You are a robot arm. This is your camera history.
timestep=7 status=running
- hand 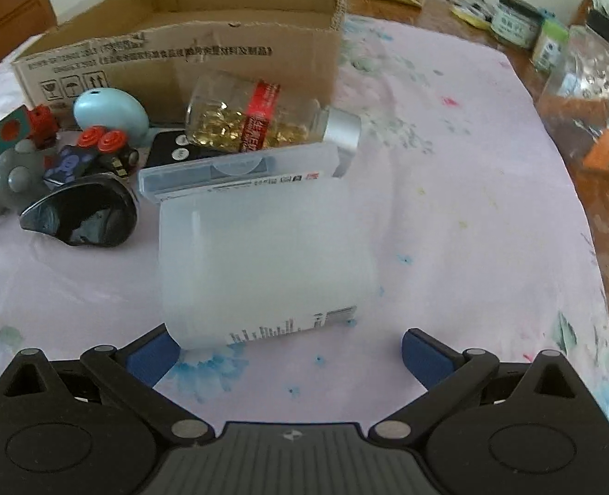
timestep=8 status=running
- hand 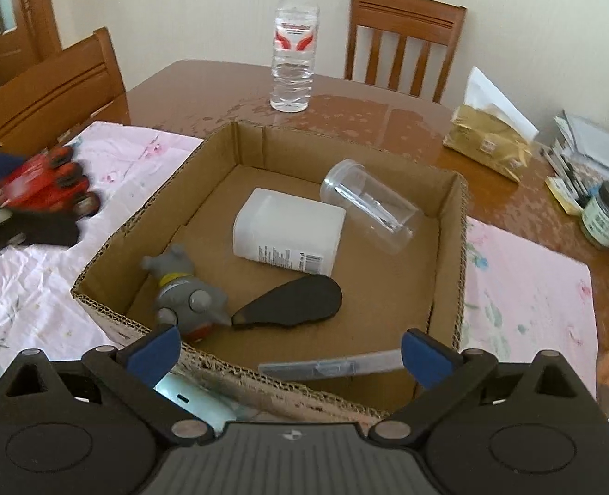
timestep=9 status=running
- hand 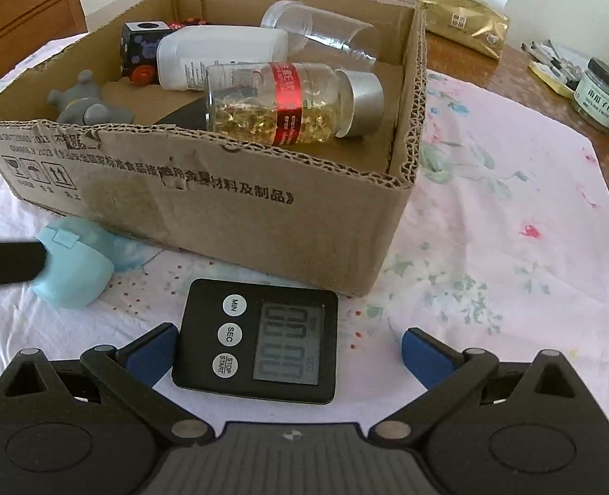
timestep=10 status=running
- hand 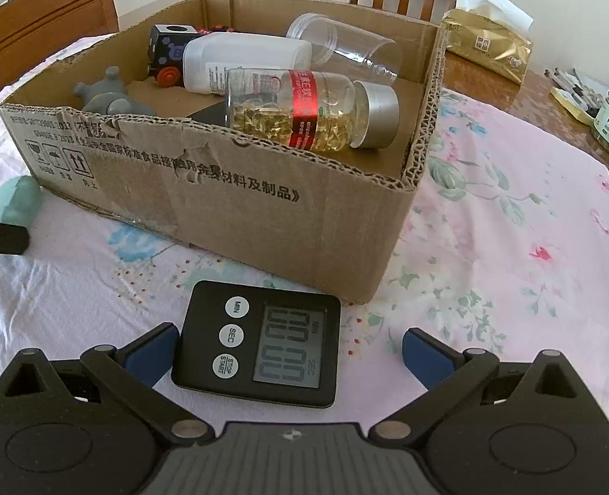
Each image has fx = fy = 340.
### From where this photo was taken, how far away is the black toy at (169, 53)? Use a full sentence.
The estimated depth of the black toy at (169, 53) from the camera is 22.0 cm.

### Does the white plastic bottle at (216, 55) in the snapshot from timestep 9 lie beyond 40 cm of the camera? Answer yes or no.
no

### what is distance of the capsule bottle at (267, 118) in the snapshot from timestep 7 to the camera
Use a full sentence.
The capsule bottle at (267, 118) in the snapshot from timestep 7 sits 16.5 cm from the camera.

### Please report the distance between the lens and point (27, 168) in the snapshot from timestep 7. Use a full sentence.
The camera's distance to point (27, 168) in the snapshot from timestep 7 comes out to 16.2 cm.

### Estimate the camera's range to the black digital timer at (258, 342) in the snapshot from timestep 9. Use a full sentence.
The camera depth at the black digital timer at (258, 342) in the snapshot from timestep 9 is 14.2 cm.

